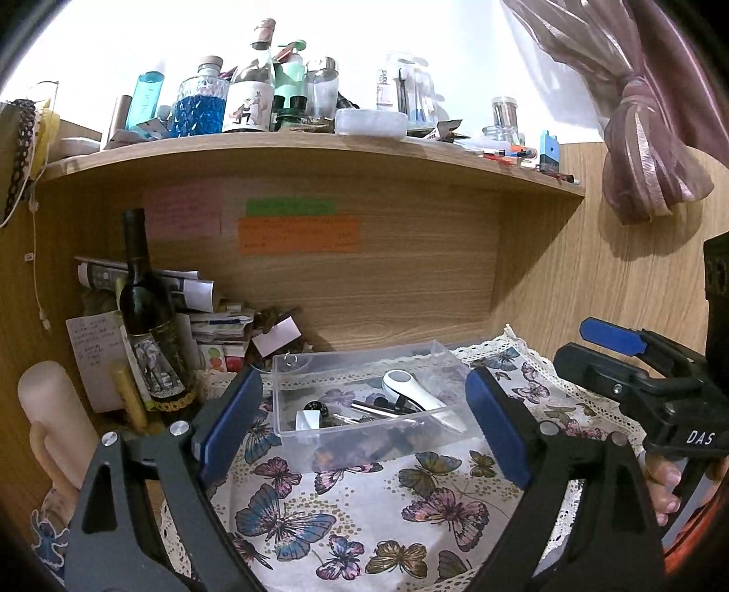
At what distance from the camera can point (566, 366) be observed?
109 millimetres

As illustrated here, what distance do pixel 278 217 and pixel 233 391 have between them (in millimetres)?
386

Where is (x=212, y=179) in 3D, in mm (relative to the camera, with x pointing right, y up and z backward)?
(-243, 184, -374)

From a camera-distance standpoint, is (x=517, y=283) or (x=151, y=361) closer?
(x=151, y=361)

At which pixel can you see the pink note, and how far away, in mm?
(182, 219), 378 mm

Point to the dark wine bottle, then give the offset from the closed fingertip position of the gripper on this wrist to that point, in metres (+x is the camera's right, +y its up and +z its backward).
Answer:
[145, 314], offset (-0.239, 0.012, -0.106)

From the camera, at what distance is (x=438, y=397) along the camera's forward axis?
409 mm

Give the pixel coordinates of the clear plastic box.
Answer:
(365, 401)

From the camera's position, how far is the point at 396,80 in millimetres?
368

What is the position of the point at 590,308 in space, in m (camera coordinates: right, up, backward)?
(0.370, -0.023, -0.349)

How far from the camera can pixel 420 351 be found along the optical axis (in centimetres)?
45.2

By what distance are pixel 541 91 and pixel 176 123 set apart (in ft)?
2.177

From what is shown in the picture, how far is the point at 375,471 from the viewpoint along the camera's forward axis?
0.889ft

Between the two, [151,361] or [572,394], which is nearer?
[151,361]

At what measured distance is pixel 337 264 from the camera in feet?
1.582

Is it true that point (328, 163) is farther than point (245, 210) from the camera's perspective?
No

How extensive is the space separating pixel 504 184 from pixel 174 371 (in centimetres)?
52.9

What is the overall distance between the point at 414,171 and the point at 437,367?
1.018ft

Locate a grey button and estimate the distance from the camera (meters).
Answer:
(398, 376), 0.410 meters

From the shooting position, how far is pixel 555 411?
33.0 centimetres

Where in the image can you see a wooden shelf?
[318,155]

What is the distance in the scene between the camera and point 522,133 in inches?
17.03
